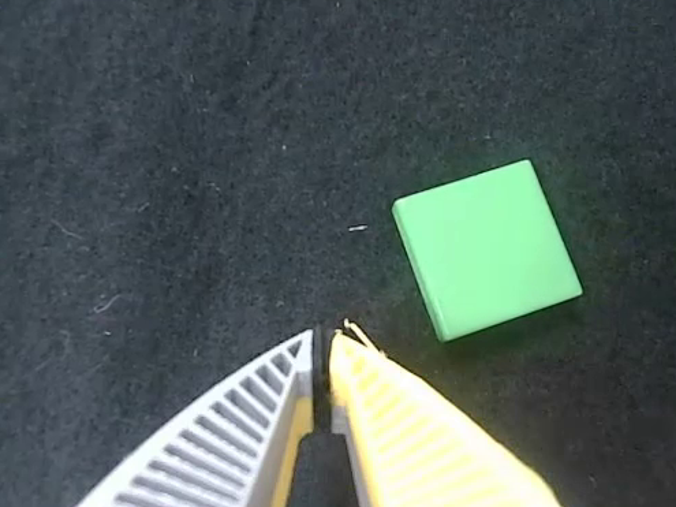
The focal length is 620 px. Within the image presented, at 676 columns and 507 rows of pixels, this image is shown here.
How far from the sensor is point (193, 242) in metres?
0.151

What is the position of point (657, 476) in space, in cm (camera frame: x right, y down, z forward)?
(7.5, 5.2, 14.5)

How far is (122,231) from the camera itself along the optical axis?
15.1 centimetres

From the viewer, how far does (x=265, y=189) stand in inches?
6.06

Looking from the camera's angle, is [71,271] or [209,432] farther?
[71,271]

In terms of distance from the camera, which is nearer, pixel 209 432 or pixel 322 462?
pixel 209 432

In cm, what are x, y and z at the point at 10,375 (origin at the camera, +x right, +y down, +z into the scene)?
(-7.5, 2.8, 14.5)

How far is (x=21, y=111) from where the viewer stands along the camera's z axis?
15.5cm

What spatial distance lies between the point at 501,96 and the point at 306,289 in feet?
0.232

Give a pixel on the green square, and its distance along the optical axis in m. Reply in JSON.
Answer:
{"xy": [486, 248], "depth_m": 0.144}

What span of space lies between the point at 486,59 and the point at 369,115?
0.035 m

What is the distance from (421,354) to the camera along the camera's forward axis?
148 millimetres

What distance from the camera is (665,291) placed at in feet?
0.501

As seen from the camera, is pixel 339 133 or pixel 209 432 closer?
pixel 209 432

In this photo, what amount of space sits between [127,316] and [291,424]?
0.056 meters

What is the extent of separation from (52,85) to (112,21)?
22mm

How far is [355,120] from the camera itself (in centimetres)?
15.7

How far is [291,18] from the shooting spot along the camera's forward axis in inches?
6.36
